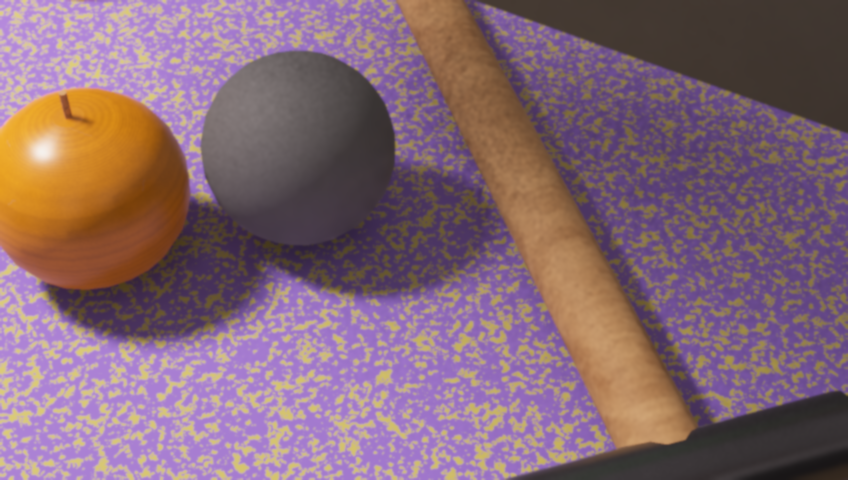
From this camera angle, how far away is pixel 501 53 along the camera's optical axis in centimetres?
56.8

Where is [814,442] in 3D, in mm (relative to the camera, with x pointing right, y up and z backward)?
(113, -58, -403)

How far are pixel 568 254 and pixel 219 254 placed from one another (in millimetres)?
125

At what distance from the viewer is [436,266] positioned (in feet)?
1.596

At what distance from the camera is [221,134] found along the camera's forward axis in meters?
0.456

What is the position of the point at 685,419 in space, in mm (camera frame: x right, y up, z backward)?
(77, -53, -410)

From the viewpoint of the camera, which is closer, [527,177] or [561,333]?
[561,333]

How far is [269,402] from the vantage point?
17.57 inches

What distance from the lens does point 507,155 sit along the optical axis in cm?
49.0

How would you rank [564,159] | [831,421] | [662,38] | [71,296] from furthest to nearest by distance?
[662,38] > [564,159] > [71,296] > [831,421]

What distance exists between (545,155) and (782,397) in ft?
0.384

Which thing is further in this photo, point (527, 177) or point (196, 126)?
point (196, 126)

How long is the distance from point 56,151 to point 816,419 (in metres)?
0.245

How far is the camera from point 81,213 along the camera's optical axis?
438 mm

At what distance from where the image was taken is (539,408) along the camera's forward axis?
1.454 ft

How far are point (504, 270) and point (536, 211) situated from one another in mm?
27

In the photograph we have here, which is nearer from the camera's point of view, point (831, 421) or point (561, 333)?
point (831, 421)

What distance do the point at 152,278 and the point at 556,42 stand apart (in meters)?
0.197

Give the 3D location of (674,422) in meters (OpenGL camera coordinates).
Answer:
(0.073, -0.053, -0.407)

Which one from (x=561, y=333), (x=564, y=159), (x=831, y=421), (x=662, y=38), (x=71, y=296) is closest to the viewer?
(x=831, y=421)

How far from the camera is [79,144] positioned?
44.1 cm

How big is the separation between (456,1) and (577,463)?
22.3cm

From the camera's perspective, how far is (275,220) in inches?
18.08
